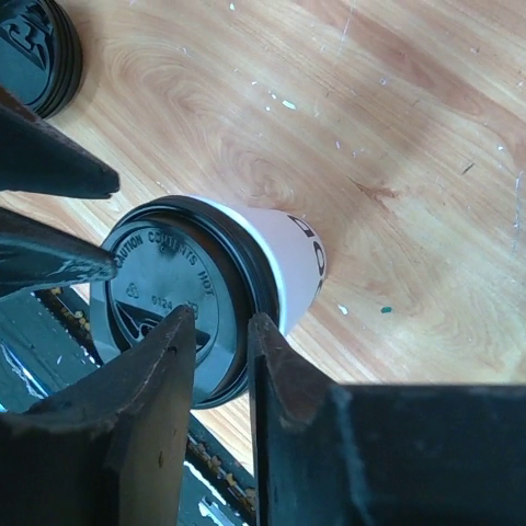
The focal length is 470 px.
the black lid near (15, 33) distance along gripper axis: 24.8 cm
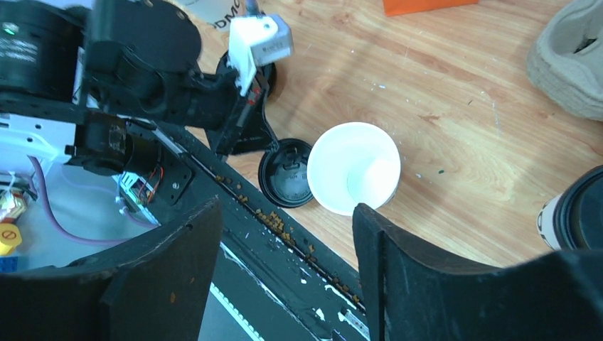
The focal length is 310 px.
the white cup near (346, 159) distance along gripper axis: 13.6 cm
